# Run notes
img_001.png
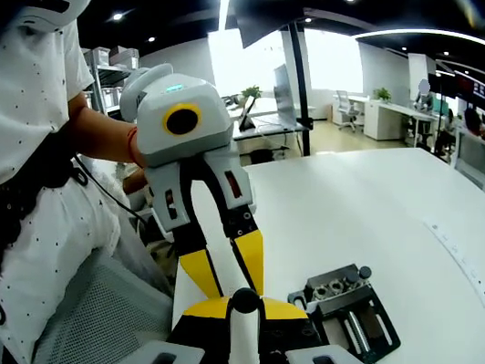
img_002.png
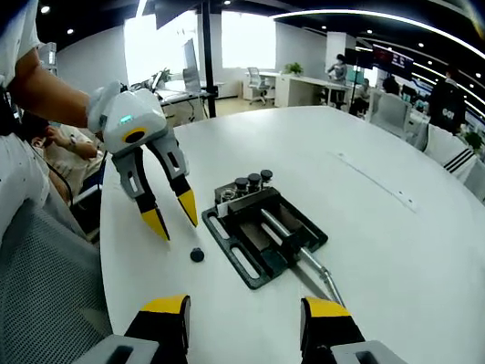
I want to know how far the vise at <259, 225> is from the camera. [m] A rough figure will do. 0.25
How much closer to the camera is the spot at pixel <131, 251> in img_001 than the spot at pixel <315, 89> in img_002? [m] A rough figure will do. 3.40
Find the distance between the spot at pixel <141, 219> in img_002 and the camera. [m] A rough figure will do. 0.29
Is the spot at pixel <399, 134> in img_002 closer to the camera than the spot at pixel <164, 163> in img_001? no
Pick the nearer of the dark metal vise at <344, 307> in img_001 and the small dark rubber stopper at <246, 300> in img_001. small dark rubber stopper
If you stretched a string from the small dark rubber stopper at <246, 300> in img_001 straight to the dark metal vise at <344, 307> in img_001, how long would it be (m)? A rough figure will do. 0.16
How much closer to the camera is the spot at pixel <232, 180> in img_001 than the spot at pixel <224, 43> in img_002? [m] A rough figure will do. 3.64
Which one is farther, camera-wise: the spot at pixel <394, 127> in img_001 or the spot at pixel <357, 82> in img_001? spot at pixel <357, 82> in img_001
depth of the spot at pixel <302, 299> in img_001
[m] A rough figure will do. 0.24
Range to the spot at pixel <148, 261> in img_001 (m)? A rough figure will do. 0.36
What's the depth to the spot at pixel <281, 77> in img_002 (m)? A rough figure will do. 3.52
